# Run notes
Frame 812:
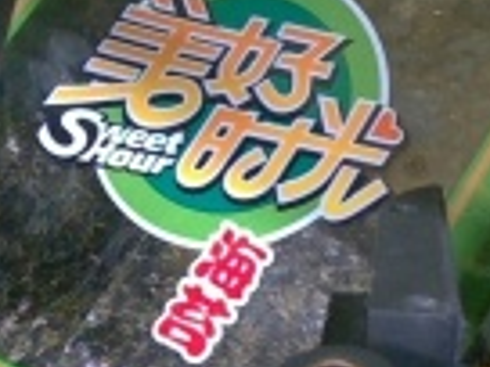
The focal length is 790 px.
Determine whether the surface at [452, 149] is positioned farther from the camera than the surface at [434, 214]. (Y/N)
Y.
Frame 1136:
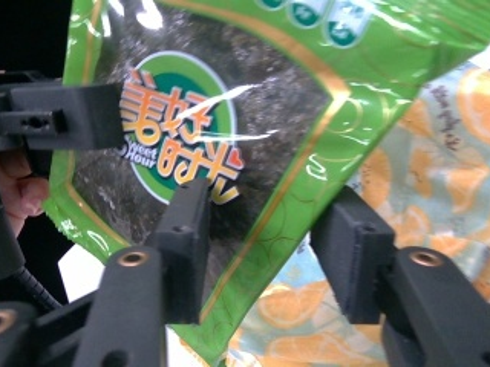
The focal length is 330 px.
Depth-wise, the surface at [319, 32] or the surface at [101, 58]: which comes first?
The surface at [319, 32].
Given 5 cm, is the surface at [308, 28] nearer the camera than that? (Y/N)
N.
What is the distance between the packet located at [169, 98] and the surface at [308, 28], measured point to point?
Approx. 5 cm.
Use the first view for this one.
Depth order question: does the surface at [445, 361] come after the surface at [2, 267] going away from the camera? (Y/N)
N.
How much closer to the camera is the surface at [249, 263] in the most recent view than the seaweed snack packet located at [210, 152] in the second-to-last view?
3 cm.
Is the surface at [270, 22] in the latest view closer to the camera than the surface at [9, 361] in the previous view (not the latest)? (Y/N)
Y.
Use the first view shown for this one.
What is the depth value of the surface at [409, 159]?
Approx. 12 cm.
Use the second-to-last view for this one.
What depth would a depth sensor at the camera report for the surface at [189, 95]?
Approx. 13 cm.
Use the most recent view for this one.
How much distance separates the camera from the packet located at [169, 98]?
Approx. 12 cm.
